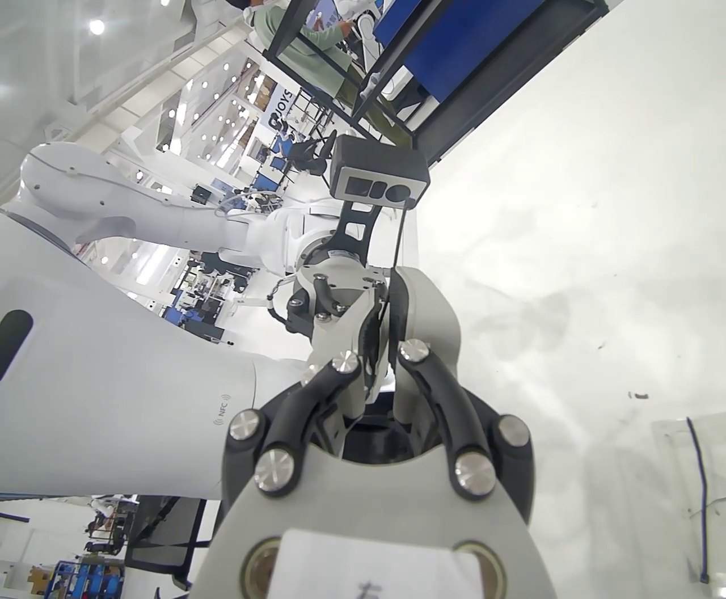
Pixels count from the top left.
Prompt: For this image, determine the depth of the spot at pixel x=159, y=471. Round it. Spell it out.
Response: thirty centimetres

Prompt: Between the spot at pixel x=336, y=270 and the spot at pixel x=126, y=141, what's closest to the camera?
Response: the spot at pixel x=336, y=270

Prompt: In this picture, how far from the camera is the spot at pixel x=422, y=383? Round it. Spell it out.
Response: eight centimetres

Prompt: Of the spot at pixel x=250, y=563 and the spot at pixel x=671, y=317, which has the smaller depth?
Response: the spot at pixel x=250, y=563

